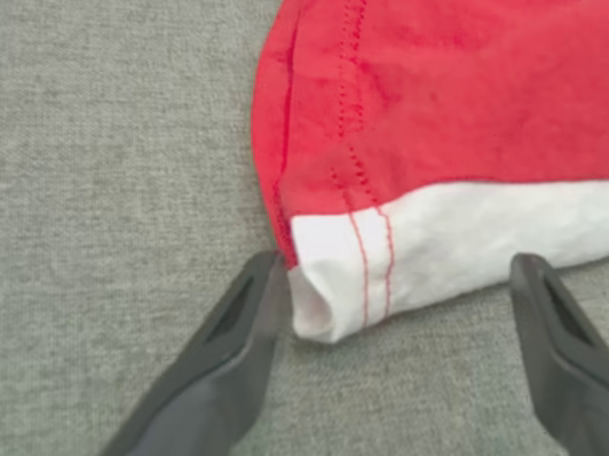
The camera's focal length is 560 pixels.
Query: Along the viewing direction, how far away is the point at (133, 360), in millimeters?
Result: 104 mm
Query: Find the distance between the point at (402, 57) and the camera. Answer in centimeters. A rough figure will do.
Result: 15 cm
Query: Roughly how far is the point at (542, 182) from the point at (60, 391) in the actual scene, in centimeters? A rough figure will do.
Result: 10 cm
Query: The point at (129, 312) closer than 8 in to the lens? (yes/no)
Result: yes
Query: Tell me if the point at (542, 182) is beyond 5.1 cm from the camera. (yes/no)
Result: yes
